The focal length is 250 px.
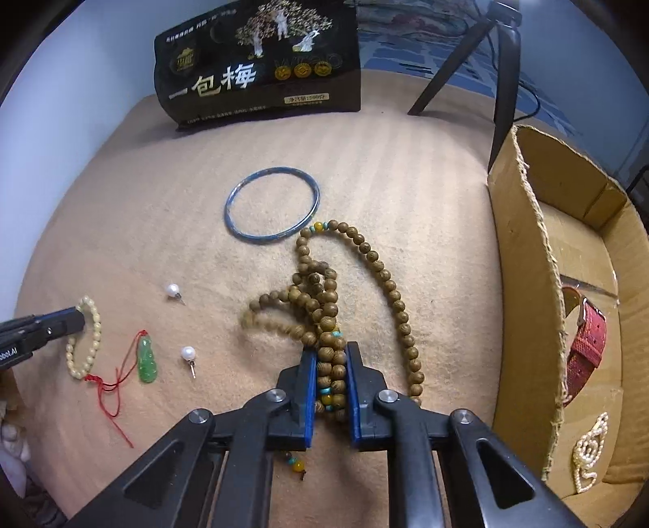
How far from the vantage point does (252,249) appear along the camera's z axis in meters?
0.154

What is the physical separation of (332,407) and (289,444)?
4.1cm

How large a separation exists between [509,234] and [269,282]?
14.9cm

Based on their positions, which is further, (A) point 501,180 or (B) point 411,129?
(B) point 411,129

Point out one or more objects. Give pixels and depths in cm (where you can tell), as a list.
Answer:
- bangle [271, 207]
- watch strap [587, 345]
- brown mala beads [366, 254]: 14.2 cm
- box [523, 260]: 9.8 cm
- black bag [259, 60]
- tan blanket [405, 170]: 17.7 cm

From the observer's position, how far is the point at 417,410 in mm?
70

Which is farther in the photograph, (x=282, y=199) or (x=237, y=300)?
(x=282, y=199)

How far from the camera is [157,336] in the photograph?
0.438ft

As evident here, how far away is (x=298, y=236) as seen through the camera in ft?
0.510

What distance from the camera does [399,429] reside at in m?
0.062

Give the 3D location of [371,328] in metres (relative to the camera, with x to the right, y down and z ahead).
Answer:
(0.023, 0.024, 0.128)

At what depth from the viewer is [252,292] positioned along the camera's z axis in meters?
0.142

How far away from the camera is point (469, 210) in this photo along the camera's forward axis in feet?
0.515

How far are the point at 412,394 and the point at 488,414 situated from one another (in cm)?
4.9

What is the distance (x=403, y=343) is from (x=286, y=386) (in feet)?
0.208

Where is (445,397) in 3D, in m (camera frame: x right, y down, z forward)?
(0.061, 0.059, 0.108)

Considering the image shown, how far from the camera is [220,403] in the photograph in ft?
0.378

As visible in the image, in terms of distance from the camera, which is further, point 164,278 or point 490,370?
point 164,278
